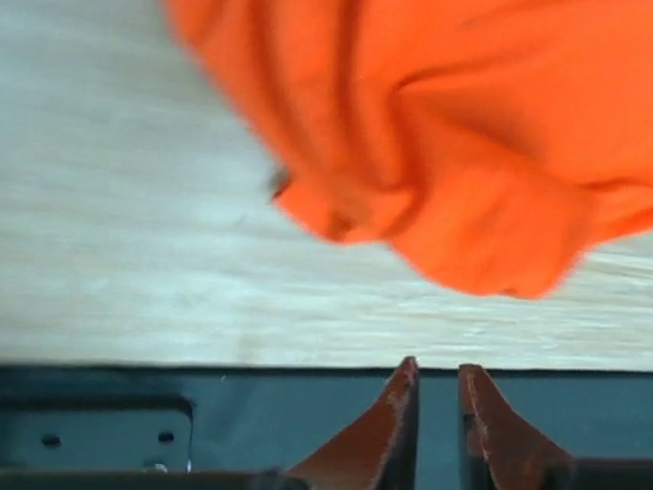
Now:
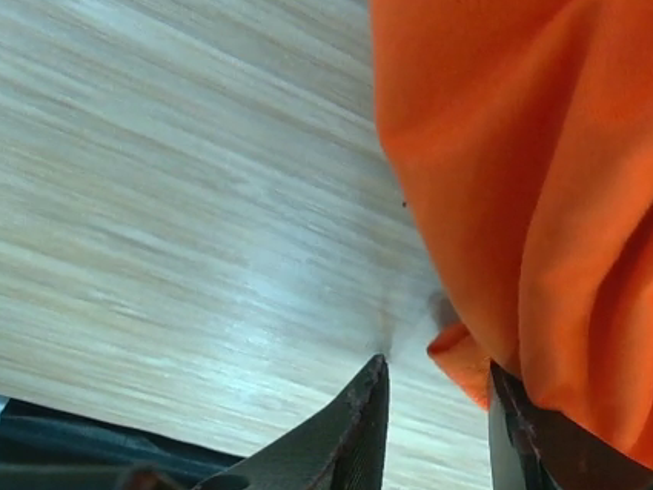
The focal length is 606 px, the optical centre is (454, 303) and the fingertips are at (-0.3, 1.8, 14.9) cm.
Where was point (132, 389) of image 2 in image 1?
[84, 320]
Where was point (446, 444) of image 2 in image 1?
[326, 297]
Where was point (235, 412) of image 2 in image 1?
[166, 318]
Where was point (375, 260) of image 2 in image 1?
[216, 151]
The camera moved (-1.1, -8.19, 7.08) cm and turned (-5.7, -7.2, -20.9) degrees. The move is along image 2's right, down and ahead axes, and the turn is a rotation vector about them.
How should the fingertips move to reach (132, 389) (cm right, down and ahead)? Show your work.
Match in image 1: (84, 320)
Lens distortion: small
With the camera's turn undone = (84, 320) rotated by (5.7, 7.2, 20.9) degrees = (204, 149)
Parallax in y = 149 − 389 = -240 px
Pixels from centre = 149 − 303 = -154 px
Depth = (focal length × move down − pixels from centre × move ahead) ÷ parallax = (606 × (-8.19) − (-154) × 7.08) ÷ (-240) = (-4963.14 − (-1090.32)) ÷ (-240) = -3872.82 ÷ (-240) = 16.1 cm
Right of the camera = (x − centre x) × depth ÷ focal length = (132 − 454) × 16.1 ÷ 606 = -8.6 cm
Down from the camera = (y − centre y) × depth ÷ focal length = (389 − 303) × 16.1 ÷ 606 = 2.3 cm
From the fingertips = (right, down, depth) − fingertips = (-8.6, 2.3, 16.1) − (-0.3, 1.8, 14.9) = (-8.3, 0.5, 1.2) cm
Would the fingertips close on that exact spot? no
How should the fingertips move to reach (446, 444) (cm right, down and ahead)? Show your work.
Match in image 1: (326, 297)
Lens distortion: small
With the camera's turn undone = (326, 297) rotated by (5.7, 7.2, 20.9) degrees = (423, 207)
Parallax in y = 207 − 444 = -237 px
Pixels from centre = 207 − 303 = -96 px
Depth = (focal length × move down − pixels from centre × move ahead) ÷ parallax = (606 × (-8.19) − (-96) × 7.08) ÷ (-237) = (-4963.14 − (-679.68)) ÷ (-237) = -4283.46 ÷ (-237) = 18.1 cm
Right of the camera = (x − centre x) × depth ÷ focal length = (446 − 454) × 18.1 ÷ 606 = -0.2 cm
Down from the camera = (y − centre y) × depth ÷ focal length = (444 − 303) × 18.1 ÷ 606 = 4.2 cm
From the fingertips = (right, down, depth) − fingertips = (-0.2, 4.2, 18.1) − (-0.3, 1.8, 14.9) = (0.1, 2.4, 3.2) cm
Would the fingertips close on that exact spot? no
